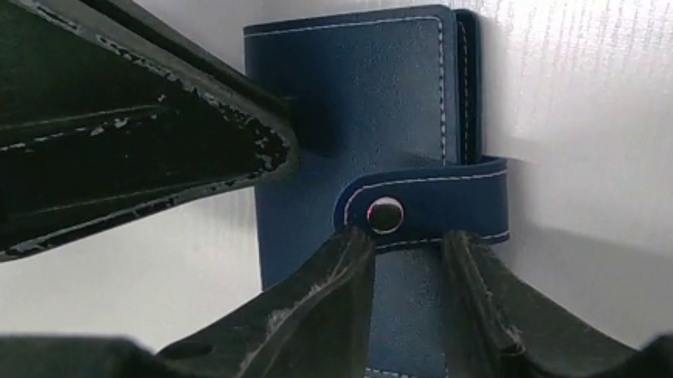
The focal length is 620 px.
For the fingertips to be even with the metal snap stud located at [383, 214], the arm must advance 1.9 cm.
Measured left/right from the fingertips, the metal snap stud located at [383, 214] sits 0.7 cm left.
